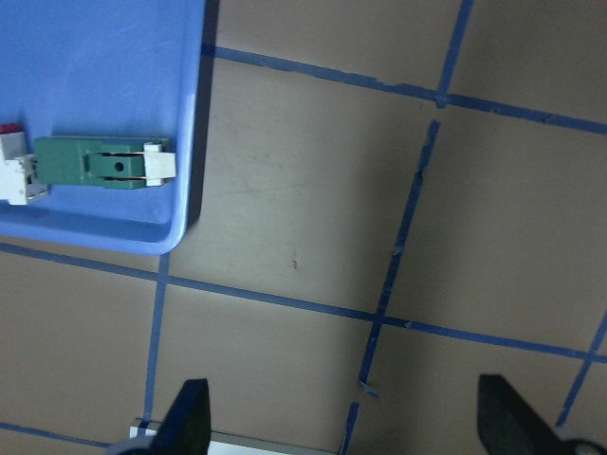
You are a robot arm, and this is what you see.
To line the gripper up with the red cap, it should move 30.2 cm to the left and 12.4 cm up.
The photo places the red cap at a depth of 42.2 cm.
